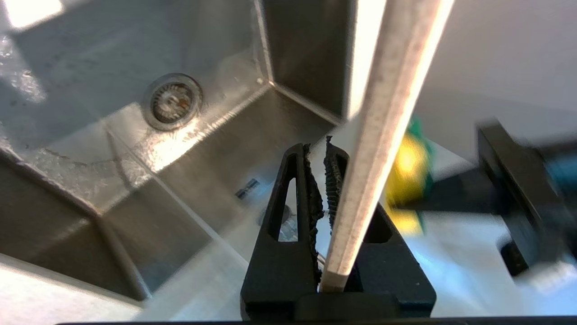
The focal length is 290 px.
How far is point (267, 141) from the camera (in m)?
0.624
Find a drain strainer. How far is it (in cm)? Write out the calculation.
Position in the image: (173, 98)
Endpoints: (144, 102), (201, 102)
Size in the image = 201 - 144 = 57 px
Physical size ≈ 11.0 cm
Depth = focal length · physical size / size in the image = 290 · 11.0 / 57 = 56.0 cm
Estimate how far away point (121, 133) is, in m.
0.496
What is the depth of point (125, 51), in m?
0.431
